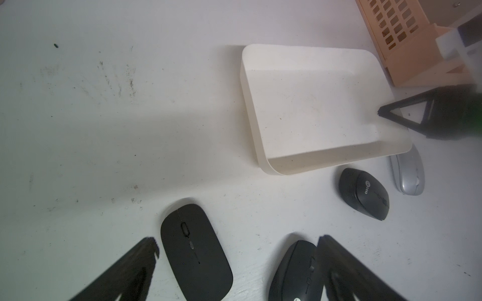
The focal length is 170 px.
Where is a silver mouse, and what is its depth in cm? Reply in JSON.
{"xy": [408, 172], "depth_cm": 30.9}
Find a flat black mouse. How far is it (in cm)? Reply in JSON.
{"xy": [196, 252], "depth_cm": 19.5}
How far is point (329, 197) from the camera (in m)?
0.278
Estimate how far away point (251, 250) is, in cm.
22.9
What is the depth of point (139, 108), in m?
0.242
